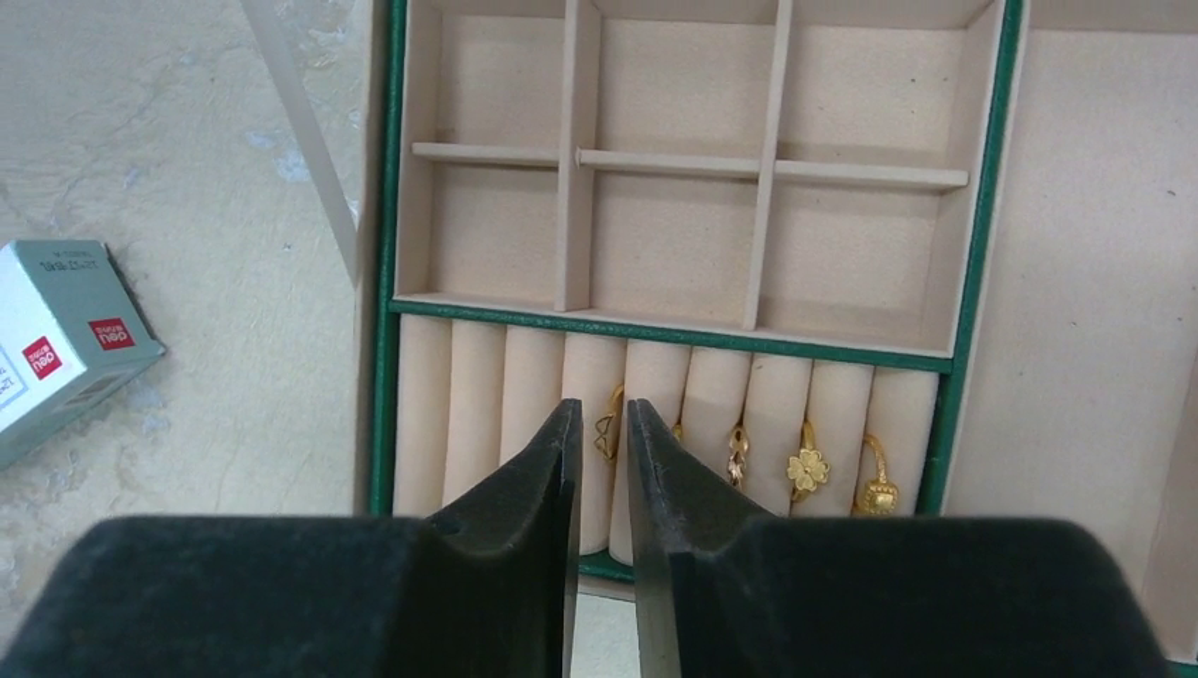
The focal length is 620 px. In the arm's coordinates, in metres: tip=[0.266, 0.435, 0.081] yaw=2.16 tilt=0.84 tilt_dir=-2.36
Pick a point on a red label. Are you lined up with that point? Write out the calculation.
Red label: pixel (110, 331)
Spot straight below the gripper: (615, 402)
Offset right in the image ≈ -0.204 m
Offset up in the image ≈ 0.016 m
Image right, in the arm's axes = (cos(yaw), sin(yaw)) = (cos(2.16), sin(2.16)) = (-0.556, 0.831)
Image up, in the arm's axes = (-sin(yaw), cos(yaw)) = (-0.831, -0.556)
Move = offset right × image right + offset up × image up = -0.204 × (-0.556, 0.831) + 0.016 × (-0.831, -0.556) = (0.100, -0.178) m
New position = tip + move = (0.266, 0.435) + (0.100, -0.178) = (0.366, 0.257) m
Distance to move = √(0.100² + (-0.178)²) = 0.204 m
Lined up (within 0.02 m)? 0.204 ≥ 0.02, so no
